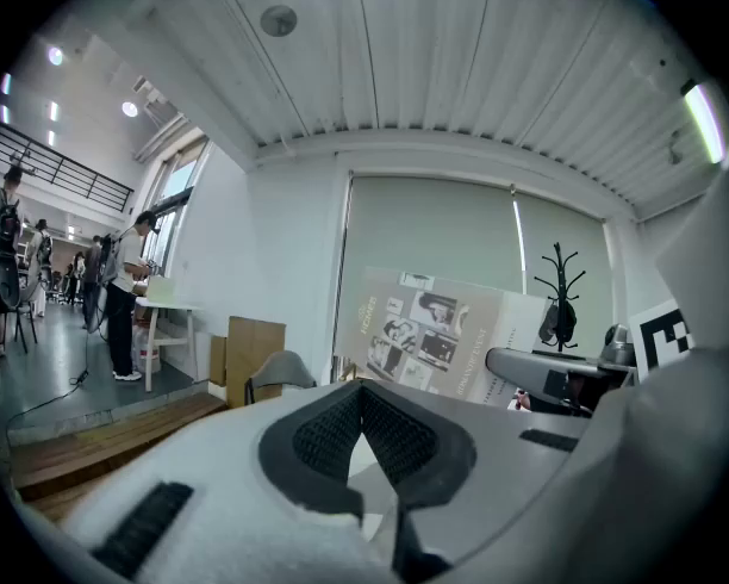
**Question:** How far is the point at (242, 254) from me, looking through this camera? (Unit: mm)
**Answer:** approx. 1600 mm

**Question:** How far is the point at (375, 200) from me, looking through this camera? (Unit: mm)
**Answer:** approx. 1681 mm

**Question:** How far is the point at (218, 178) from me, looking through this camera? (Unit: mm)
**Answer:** approx. 1823 mm

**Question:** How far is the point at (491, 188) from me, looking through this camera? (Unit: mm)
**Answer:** approx. 1546 mm

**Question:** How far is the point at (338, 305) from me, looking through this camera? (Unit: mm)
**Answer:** approx. 1617 mm

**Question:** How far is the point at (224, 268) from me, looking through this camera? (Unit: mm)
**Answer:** approx. 1614 mm

